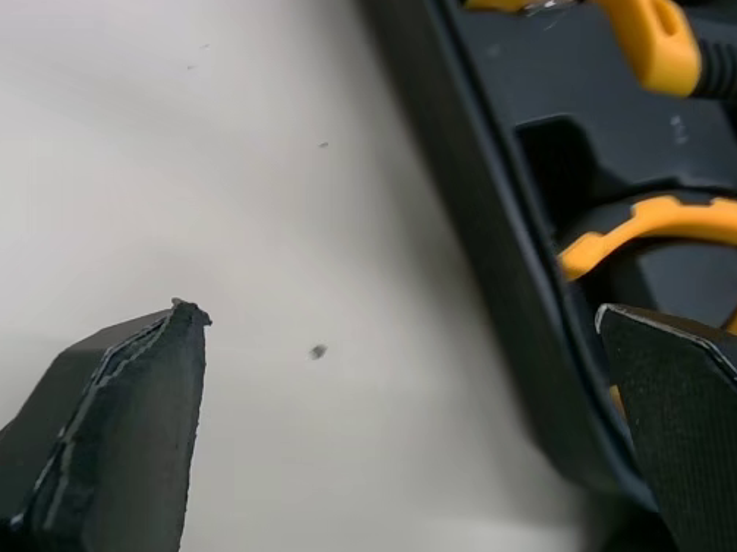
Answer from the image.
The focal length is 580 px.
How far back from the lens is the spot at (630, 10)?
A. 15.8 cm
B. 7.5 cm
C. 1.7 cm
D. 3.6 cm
A
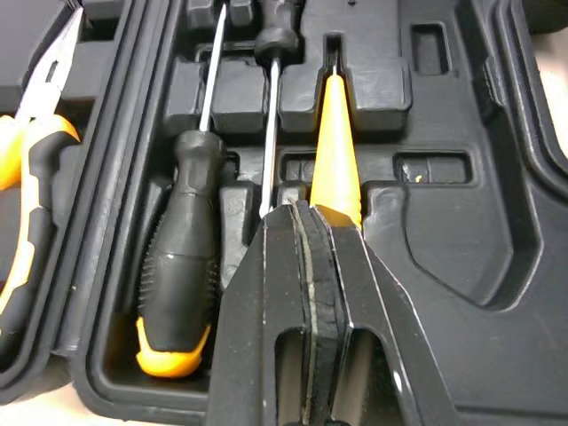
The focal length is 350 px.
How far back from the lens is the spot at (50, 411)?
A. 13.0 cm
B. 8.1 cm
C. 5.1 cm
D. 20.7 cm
A
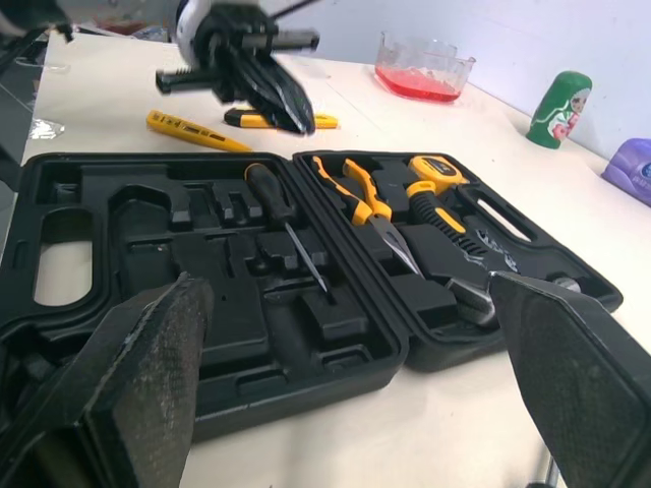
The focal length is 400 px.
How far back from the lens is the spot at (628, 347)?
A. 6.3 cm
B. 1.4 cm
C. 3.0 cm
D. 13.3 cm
A
